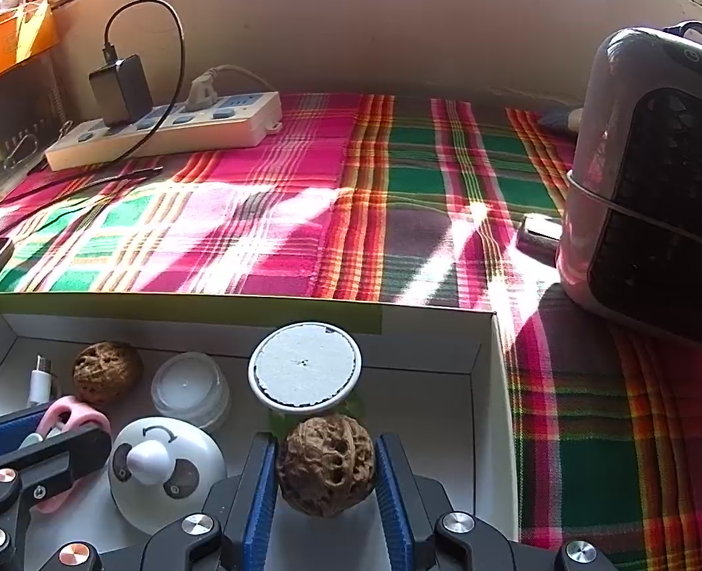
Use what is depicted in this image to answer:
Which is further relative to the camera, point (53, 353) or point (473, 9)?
point (473, 9)

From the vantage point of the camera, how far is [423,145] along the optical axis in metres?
0.305

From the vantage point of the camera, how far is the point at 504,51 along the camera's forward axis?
0.367 m

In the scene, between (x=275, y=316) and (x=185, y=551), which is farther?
(x=275, y=316)

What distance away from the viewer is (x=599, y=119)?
12.5cm

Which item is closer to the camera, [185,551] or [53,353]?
[185,551]

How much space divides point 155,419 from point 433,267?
0.141 meters

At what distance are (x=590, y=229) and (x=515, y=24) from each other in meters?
0.331

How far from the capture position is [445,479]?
0.121 meters

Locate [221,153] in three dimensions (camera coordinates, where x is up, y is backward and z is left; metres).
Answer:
(0.108, -0.307, 0.101)

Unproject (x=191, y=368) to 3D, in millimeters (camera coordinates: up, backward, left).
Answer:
(-28, -136, 56)

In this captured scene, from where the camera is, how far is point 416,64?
0.400m

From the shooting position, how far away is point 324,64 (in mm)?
415

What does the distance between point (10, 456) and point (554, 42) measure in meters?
0.519

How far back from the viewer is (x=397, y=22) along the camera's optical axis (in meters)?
0.373

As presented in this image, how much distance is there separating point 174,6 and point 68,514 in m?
0.513

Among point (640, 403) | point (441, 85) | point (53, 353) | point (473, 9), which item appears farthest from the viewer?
point (441, 85)

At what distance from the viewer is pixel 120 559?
0.059 m

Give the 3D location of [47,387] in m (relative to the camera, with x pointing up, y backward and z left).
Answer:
(-0.039, -0.137, 0.129)

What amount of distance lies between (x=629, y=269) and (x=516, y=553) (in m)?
0.124

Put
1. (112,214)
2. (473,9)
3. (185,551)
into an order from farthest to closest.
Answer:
(473,9), (112,214), (185,551)

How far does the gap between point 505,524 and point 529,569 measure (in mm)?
23

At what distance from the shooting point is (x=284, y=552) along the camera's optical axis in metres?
0.105
